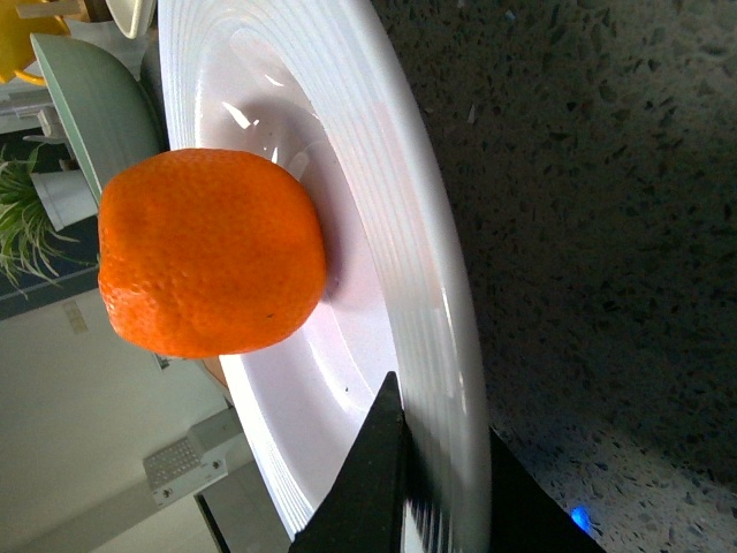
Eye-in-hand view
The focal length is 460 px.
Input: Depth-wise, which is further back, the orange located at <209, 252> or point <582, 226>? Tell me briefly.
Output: The orange located at <209, 252> is deeper.
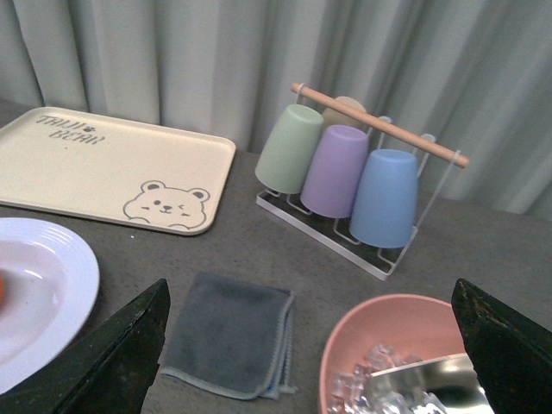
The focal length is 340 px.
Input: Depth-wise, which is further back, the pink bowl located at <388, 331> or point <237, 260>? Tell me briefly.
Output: Point <237, 260> is deeper.
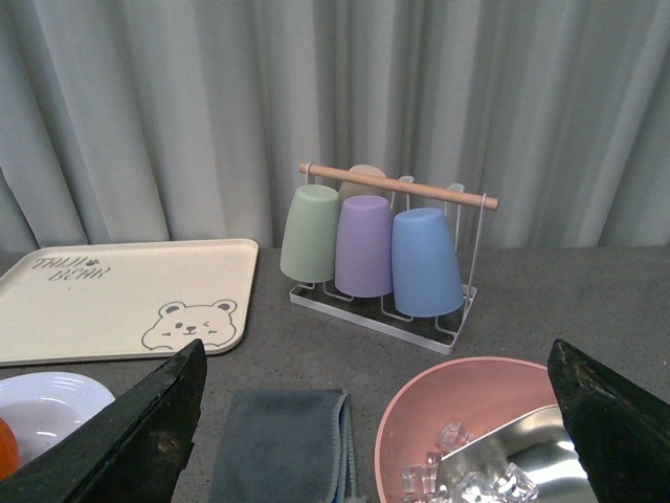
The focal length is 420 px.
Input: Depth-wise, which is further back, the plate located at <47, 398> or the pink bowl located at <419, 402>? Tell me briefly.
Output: The plate is deeper.
